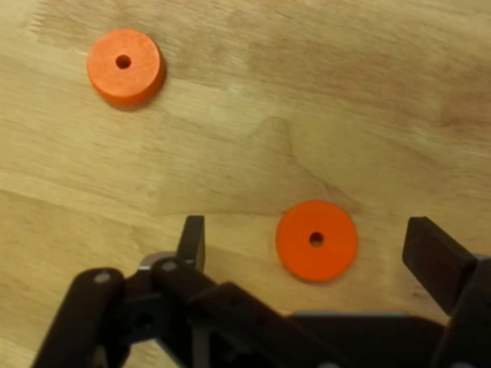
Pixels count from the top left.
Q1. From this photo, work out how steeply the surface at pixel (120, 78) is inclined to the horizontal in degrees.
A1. 2

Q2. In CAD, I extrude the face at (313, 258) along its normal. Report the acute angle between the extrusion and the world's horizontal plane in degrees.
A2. 86

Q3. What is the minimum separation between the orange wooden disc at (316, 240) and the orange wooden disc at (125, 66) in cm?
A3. 8.6

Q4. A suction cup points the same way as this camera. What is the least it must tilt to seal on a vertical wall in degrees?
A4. 82

